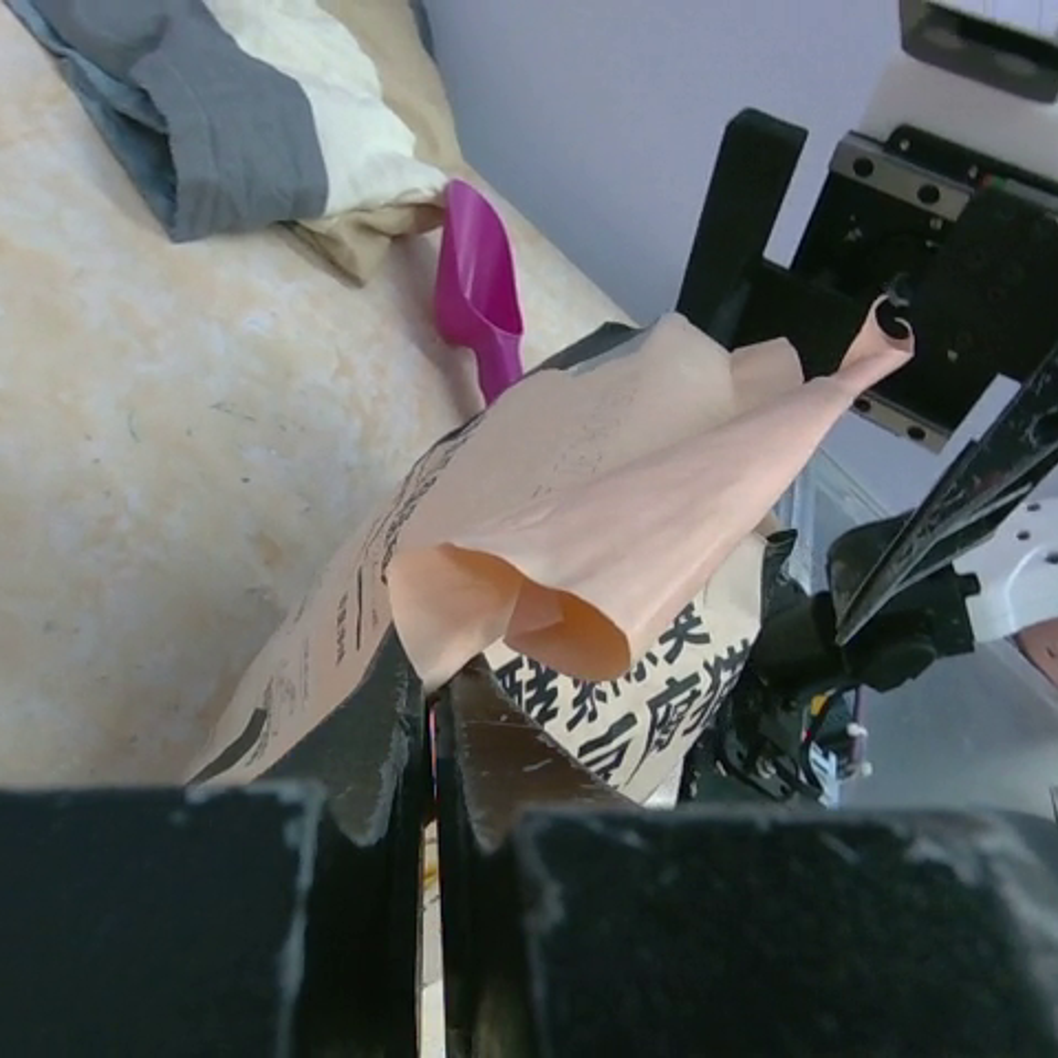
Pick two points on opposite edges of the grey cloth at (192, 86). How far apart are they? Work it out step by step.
Physical size ≈ 9.1 cm
Opposite edges: (111, 145), (242, 52)
Size in the image = sqrt((242 - 111)^2 + (145 - 52)^2) = 161 px
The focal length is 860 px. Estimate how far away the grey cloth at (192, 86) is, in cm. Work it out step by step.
Distance = focal length * physical size / size in the image = 860 * 9.1 / 161 = 48.6 cm
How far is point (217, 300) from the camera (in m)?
0.467
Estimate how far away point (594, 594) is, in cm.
12.3
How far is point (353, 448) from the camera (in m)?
0.476
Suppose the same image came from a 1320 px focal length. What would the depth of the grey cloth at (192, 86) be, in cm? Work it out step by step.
Distance = focal length * physical size / size in the image = 1320 * 9.1 / 161 = 74.6 cm
